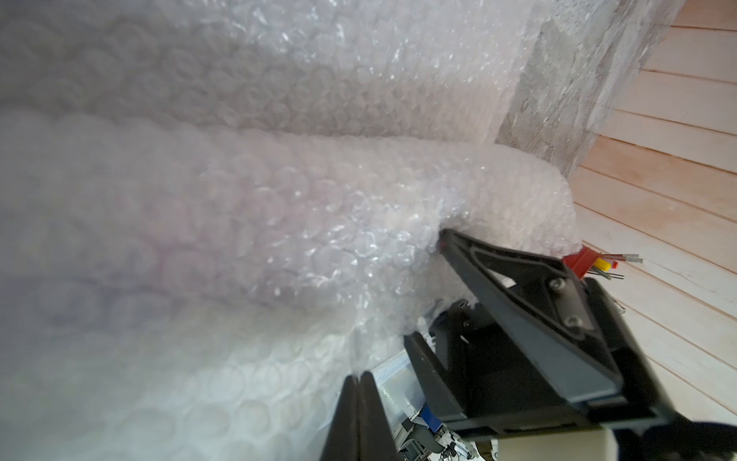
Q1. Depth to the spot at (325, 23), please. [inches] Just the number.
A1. 3.9

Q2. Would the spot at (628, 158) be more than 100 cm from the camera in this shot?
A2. no

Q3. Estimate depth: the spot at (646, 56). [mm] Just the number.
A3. 446

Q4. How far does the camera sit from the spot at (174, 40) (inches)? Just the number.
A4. 2.9

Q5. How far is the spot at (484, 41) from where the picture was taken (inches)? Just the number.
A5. 6.3

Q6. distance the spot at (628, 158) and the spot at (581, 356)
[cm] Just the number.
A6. 66.3

